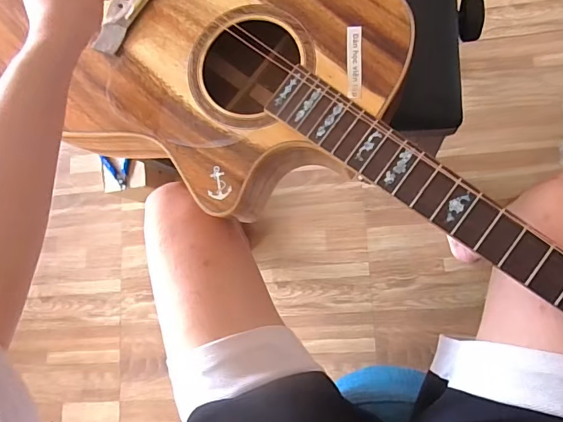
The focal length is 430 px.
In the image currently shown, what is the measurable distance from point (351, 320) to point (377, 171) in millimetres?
617

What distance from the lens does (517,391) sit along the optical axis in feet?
1.273

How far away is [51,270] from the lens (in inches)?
45.57

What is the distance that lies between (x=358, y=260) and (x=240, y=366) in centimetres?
53.3

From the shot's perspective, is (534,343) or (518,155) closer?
(534,343)

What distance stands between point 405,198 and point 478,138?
683 millimetres

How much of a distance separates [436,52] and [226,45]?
0.260m

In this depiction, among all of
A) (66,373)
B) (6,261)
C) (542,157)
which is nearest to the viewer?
(6,261)

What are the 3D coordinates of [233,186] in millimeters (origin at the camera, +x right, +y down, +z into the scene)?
(-47, -25, 435)

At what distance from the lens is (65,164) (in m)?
1.171

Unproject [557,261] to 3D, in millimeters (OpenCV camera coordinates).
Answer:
(245, 45, 359)

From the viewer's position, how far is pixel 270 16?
1.455ft

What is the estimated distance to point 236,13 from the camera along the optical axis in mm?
449

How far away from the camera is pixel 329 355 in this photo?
94.4 cm

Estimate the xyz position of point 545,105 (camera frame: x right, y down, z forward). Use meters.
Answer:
(0.581, -0.232, 0.878)

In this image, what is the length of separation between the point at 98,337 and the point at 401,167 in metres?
0.925

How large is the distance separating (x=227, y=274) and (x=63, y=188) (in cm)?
82.2

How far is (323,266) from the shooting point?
0.963 metres

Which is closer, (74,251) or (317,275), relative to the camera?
(317,275)

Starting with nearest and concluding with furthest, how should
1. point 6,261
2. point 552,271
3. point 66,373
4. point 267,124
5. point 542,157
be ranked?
point 6,261, point 552,271, point 267,124, point 542,157, point 66,373

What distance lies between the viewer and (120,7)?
47.2 cm

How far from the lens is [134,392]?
1.046 metres

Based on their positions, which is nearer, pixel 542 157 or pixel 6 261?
pixel 6 261
